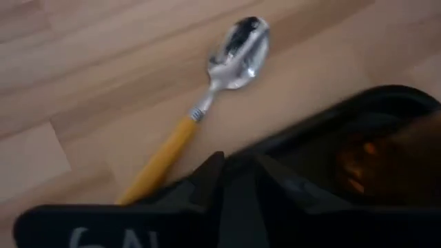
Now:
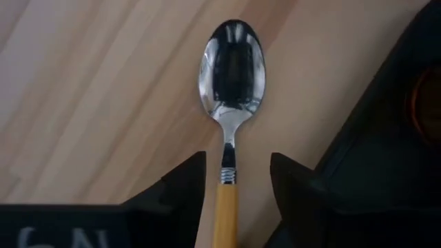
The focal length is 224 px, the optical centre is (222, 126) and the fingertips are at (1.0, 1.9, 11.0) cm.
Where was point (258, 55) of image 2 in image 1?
[264, 50]
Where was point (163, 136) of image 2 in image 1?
[167, 65]
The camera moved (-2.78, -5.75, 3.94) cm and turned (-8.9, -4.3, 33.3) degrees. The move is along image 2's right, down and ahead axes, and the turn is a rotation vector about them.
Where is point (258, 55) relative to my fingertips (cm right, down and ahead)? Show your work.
Match in image 1: (264, 50)
Lens distortion: small
Corrected for the turn = (264, 50) rotated by (8.9, 4.3, -33.3) degrees = (221, -7)
Disparity in y = -7 − 55 = -62 px
Pixels from centre = -7 − 126 = -133 px
Depth = (focal length × move down − pixels from centre × move ahead) / disparity = (224 × (-5.75) − (-133) × 3.94) / (-62) = (-1288 − (-524.02)) / (-62) = -763.98 / (-62) = 12.3 cm
Right of the camera = (x − centre x) × depth / focal length = (258 − 222) × 12.3 / 224 = 2.0 cm
Down from the camera = (y − centre y) × depth / focal length = (55 − 126) × 12.3 / 224 = -3.9 cm
From the fingertips = (right, down, depth) − fingertips = (2.0, -3.9, 12.3) − (1.0, 1.9, 11.0) = (1.0, -5.8, 1.3) cm
If I closed now, would that point be between the fingertips? no
